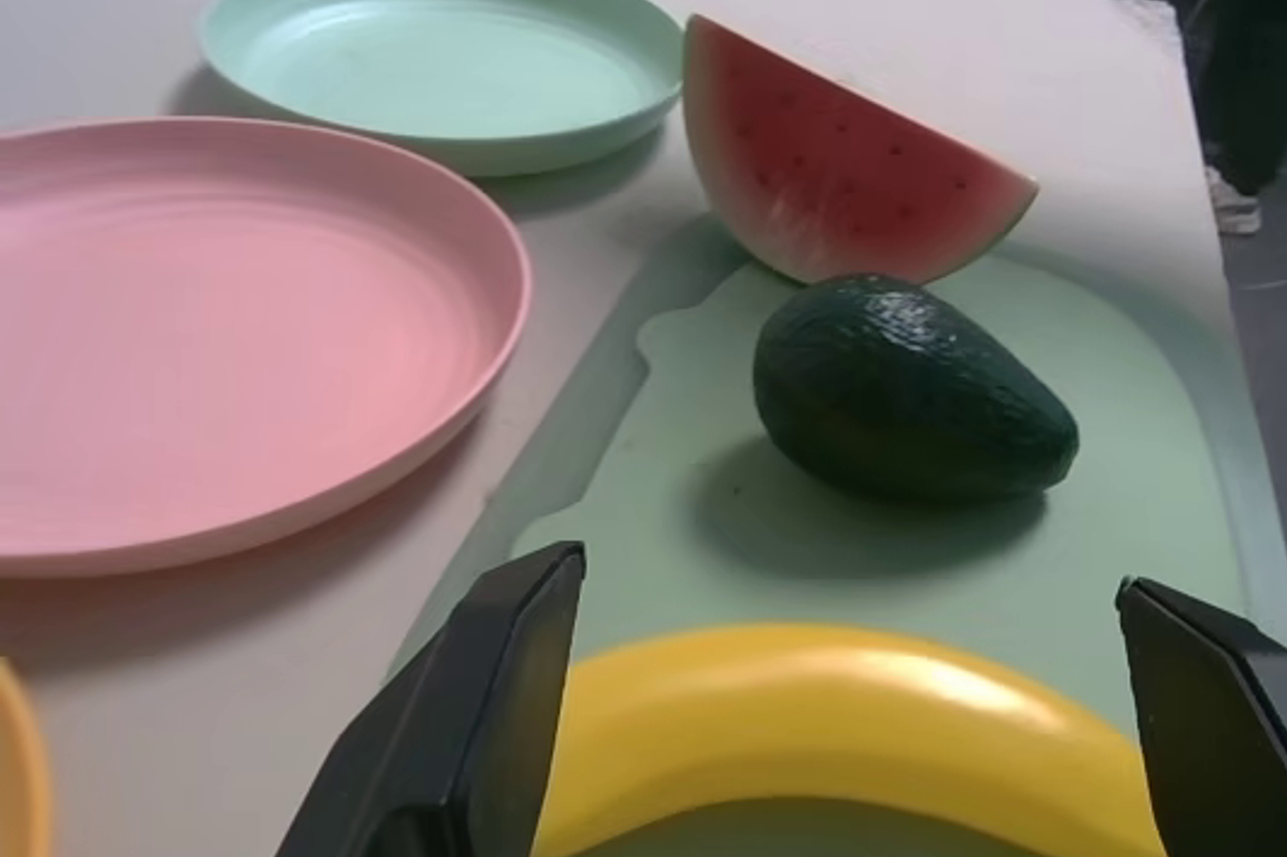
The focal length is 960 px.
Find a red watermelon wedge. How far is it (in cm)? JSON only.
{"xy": [824, 179], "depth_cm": 31.6}
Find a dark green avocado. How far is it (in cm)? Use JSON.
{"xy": [887, 394], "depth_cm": 23.5}
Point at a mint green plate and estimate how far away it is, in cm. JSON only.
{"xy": [491, 68], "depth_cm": 42.6}
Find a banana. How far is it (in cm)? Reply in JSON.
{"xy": [689, 720], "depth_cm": 18.3}
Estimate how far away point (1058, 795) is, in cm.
18.6
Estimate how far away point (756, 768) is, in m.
0.185
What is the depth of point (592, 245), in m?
0.347
